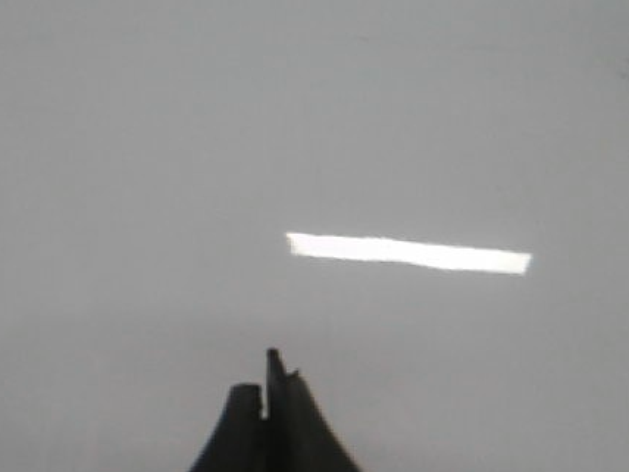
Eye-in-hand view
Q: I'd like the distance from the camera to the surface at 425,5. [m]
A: Roughly 0.348 metres
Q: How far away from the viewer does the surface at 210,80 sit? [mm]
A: Roughly 347 millimetres
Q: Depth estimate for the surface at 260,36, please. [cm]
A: Roughly 34.8 centimetres
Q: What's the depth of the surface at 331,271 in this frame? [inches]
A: Roughly 13.3 inches
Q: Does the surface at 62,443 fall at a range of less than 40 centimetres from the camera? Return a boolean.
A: True
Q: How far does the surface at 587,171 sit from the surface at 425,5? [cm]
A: Roughly 10.7 centimetres
